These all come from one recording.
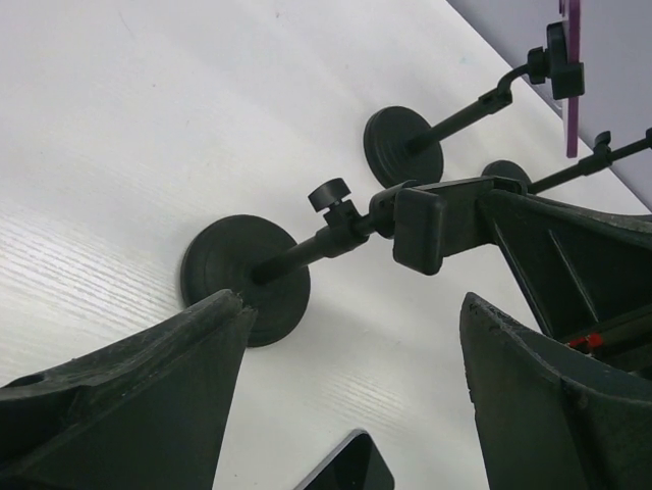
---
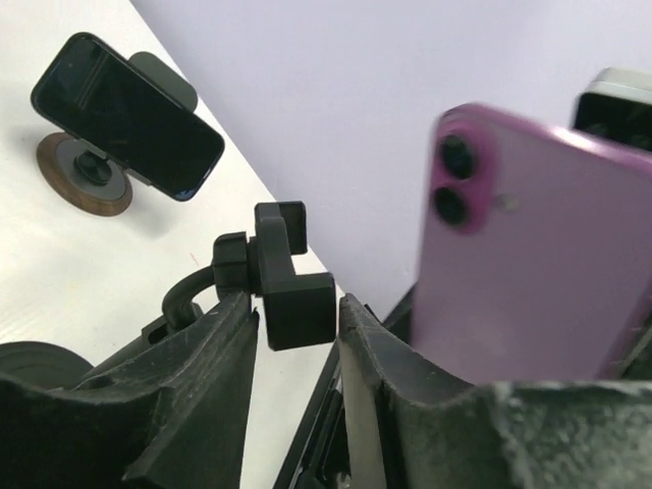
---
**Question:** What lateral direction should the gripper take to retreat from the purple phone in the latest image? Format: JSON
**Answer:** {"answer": "left"}

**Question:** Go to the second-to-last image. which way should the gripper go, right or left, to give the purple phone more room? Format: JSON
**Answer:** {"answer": "left"}

